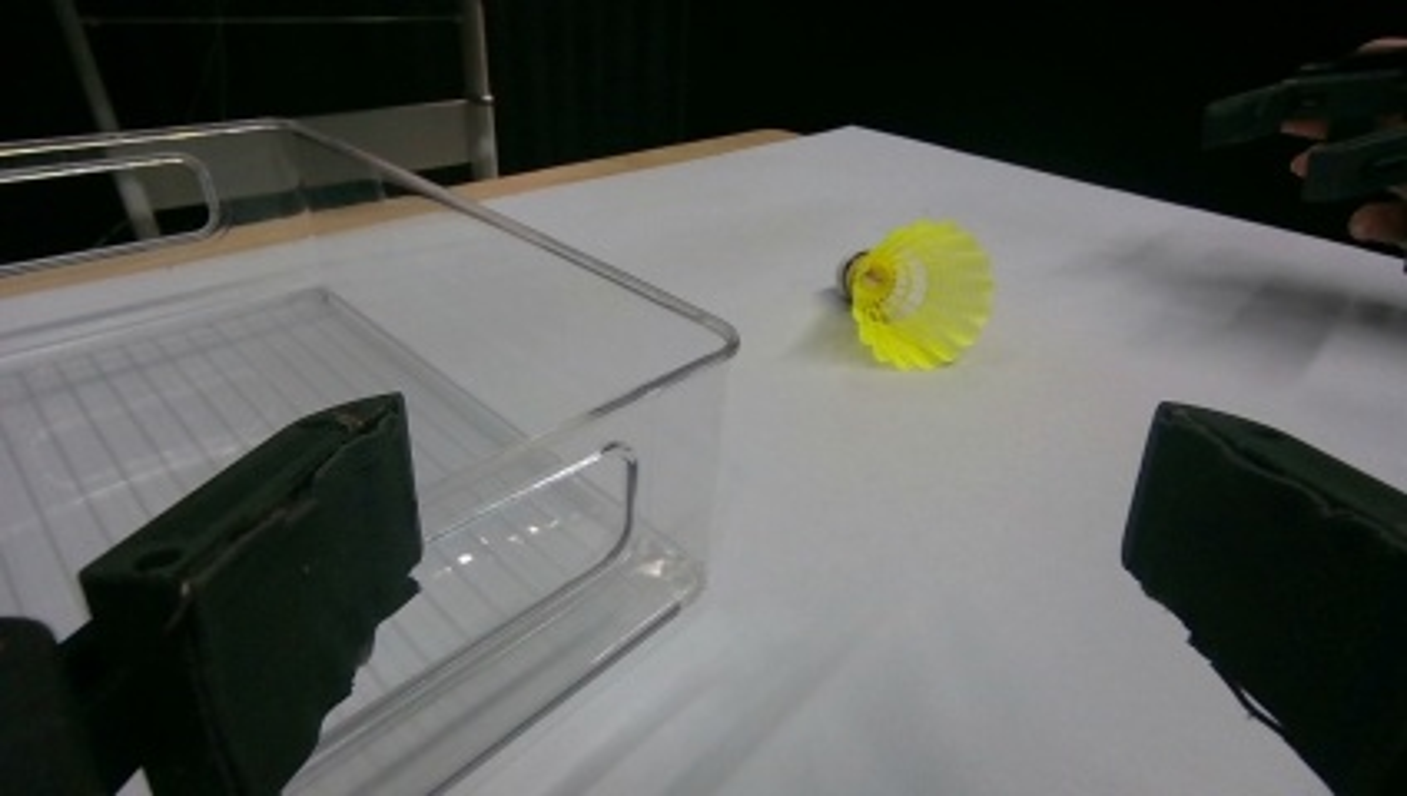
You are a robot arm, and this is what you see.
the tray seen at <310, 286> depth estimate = 337 mm
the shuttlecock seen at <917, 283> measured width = 63 mm
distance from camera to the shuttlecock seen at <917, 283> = 326 mm
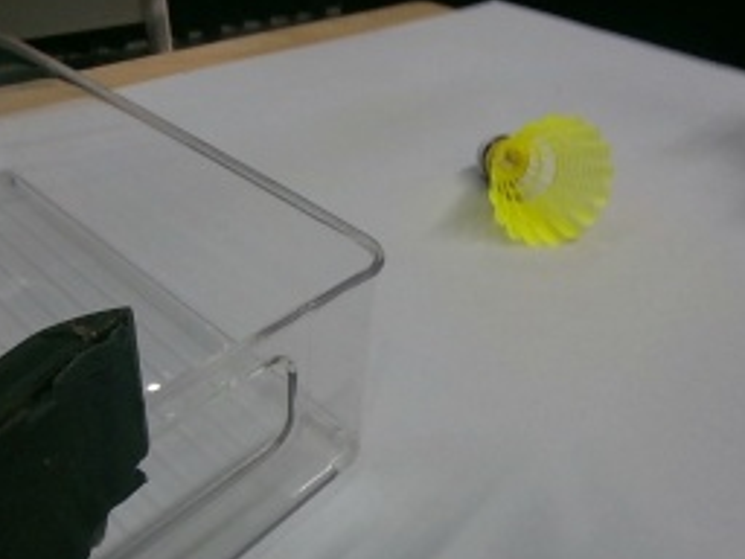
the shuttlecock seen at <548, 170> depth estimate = 323 mm
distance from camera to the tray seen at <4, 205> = 298 mm
